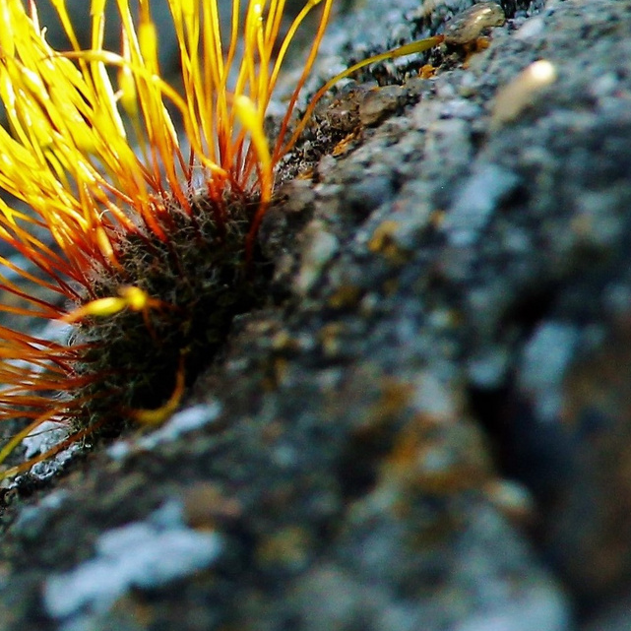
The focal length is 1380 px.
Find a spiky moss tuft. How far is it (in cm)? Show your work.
Position in the image: (175, 312)
Edge pixels: (86, 426), (245, 197)
Size in pixels = √((245 - 86)² + (426 - 197)²) = 279 px
Physical size ≈ 1.3 cm
Depth = focal length · physical size / size in pixels = 1380 · 1.3 / 279 = 6.4 cm
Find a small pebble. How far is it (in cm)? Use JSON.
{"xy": [522, 91], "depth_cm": 6.0}
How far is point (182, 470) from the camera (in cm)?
5.6
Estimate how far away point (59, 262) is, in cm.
7.0
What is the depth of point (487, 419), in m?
0.052
